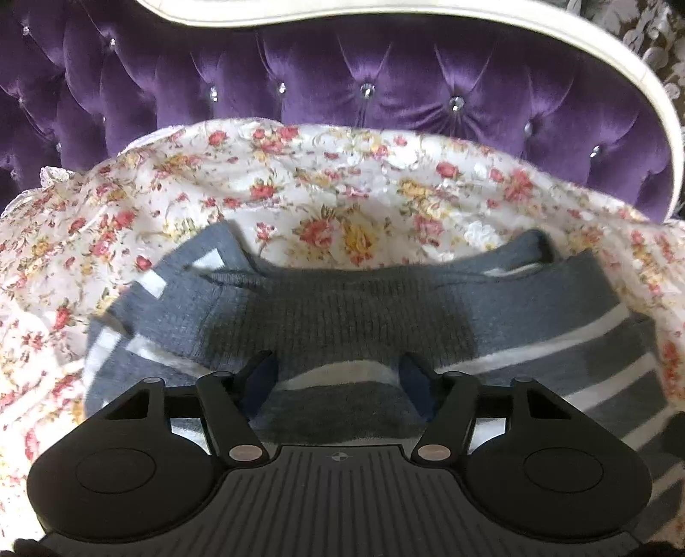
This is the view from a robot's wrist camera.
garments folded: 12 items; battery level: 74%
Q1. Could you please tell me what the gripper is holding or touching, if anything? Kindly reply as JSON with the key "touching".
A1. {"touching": "grey and white striped fabric"}

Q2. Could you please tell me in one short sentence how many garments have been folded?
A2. 12 items have been folded.

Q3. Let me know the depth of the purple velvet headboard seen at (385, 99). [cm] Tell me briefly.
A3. The purple velvet headboard seen at (385, 99) appears at a camera distance of 28.5 cm.

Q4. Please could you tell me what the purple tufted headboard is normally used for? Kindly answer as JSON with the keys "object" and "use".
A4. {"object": "purple tufted headboard", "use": "standing at the head of a bed as decoration and to lean against"}

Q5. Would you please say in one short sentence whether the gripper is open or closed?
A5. The gripper is open, with its two fingers apart.

